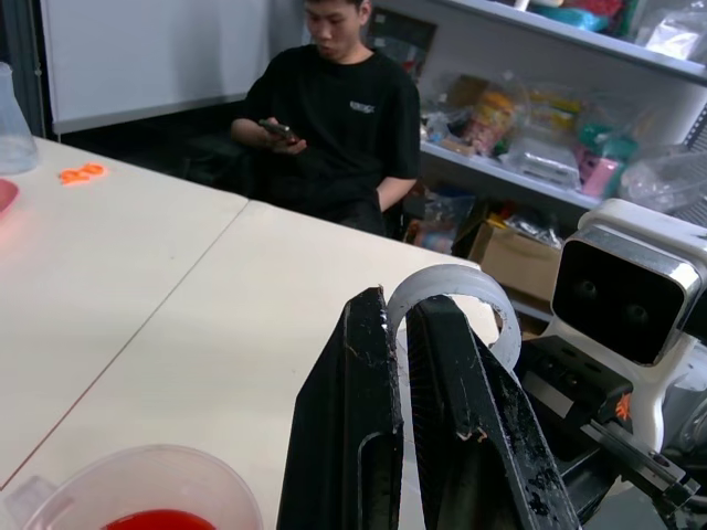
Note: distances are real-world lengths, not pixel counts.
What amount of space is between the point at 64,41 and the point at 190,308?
0.768 meters

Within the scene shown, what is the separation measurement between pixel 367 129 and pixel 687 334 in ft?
3.662

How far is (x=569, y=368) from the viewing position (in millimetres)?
163

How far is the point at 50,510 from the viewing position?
0.182 meters

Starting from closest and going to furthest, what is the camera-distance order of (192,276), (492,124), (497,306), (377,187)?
(497,306), (192,276), (377,187), (492,124)

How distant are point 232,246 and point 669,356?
50.7 centimetres

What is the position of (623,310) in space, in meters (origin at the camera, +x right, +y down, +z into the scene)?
(0.092, 0.015, 0.146)

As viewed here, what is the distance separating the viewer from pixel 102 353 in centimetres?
37.4

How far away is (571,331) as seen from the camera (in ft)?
0.554

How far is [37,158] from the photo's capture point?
598 mm

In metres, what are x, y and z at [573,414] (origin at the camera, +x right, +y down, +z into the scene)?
(0.080, 0.054, 0.156)

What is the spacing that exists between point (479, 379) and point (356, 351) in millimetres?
20

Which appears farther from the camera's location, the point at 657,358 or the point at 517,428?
the point at 657,358

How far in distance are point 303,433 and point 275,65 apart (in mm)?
1304

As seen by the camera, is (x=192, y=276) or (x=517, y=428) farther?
(x=192, y=276)

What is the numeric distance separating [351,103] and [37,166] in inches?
30.33

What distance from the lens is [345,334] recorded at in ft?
0.252

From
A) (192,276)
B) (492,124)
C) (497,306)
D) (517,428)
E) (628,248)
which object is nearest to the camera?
(517,428)

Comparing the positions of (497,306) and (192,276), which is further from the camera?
(192,276)

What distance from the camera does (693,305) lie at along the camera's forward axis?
13.4 centimetres

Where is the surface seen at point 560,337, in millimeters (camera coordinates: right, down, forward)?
(83, 29, 173)

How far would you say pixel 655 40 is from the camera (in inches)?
50.01

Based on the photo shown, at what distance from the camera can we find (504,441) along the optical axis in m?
0.061
